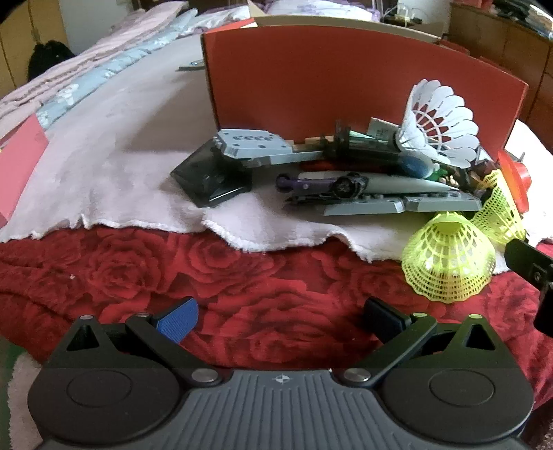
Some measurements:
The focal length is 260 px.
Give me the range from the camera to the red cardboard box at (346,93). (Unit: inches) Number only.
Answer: 7.9
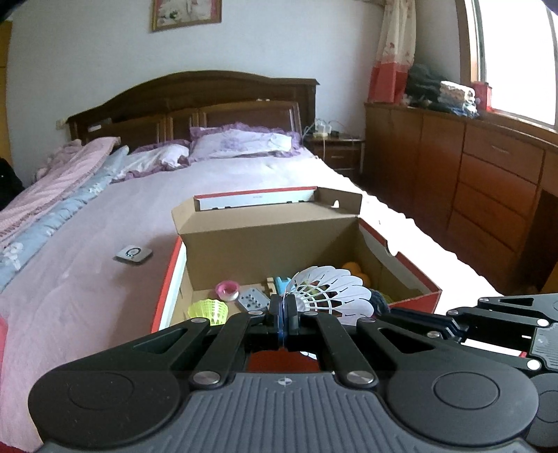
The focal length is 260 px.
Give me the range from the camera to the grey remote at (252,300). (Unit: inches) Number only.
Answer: 17.0
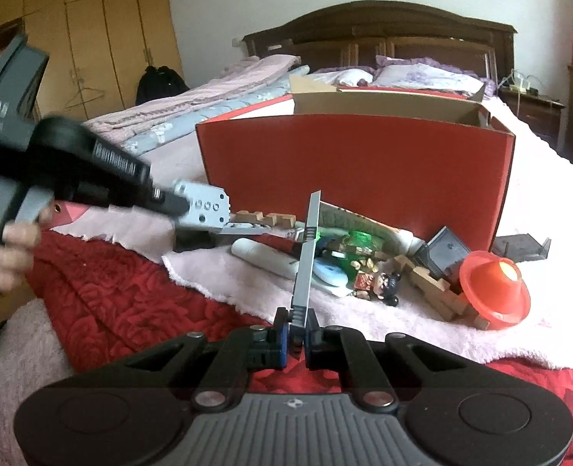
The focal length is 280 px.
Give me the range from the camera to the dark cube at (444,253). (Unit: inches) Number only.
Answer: 8.4
